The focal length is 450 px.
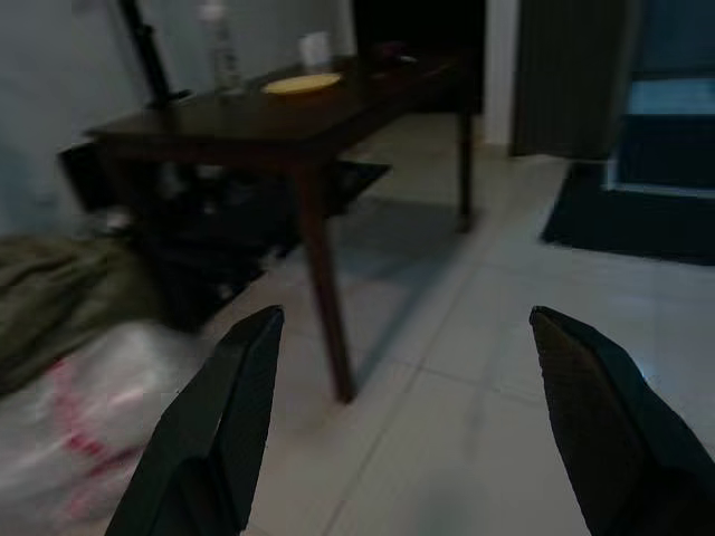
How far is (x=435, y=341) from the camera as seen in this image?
128.8cm

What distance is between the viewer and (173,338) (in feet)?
3.496

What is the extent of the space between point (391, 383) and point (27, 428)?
0.788m

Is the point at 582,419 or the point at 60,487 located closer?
the point at 582,419

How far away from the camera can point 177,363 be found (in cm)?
101.5

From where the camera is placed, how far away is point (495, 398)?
1078 mm

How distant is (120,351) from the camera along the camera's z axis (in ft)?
3.274

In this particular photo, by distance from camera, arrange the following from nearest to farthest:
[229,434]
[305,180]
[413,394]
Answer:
1. [229,434]
2. [305,180]
3. [413,394]

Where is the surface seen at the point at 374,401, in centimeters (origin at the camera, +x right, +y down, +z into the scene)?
(4.5, 33.9, 112.6)

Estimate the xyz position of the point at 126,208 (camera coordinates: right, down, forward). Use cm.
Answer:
(-59.0, -14.3, 117.4)

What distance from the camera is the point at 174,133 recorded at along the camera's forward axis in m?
0.959

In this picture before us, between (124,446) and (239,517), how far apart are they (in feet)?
3.392

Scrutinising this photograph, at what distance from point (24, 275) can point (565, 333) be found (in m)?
1.251

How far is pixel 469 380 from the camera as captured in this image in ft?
3.738

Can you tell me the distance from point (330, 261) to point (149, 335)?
45.3 centimetres

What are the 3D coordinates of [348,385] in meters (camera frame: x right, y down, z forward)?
(-0.021, 0.294, 1.105)

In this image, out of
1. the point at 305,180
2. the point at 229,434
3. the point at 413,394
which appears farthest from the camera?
the point at 413,394

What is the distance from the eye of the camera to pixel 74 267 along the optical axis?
107.8 cm

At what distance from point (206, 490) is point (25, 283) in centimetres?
120.9

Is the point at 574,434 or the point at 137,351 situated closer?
the point at 574,434

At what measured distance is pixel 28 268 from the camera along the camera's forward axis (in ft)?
3.500

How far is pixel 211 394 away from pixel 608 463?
0.228 ft
